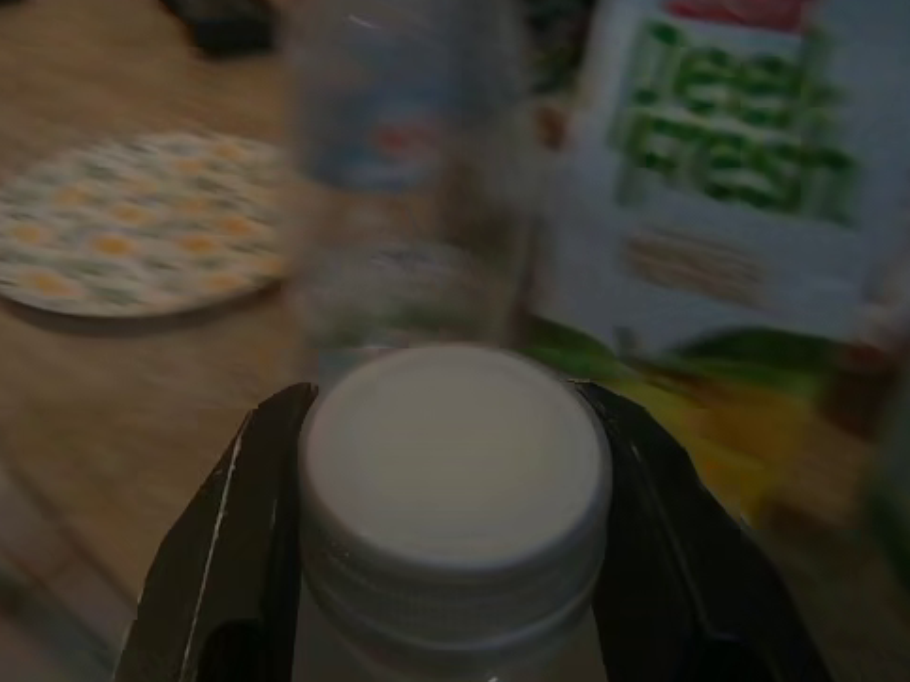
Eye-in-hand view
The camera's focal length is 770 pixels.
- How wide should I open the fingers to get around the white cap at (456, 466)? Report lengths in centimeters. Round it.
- 3cm
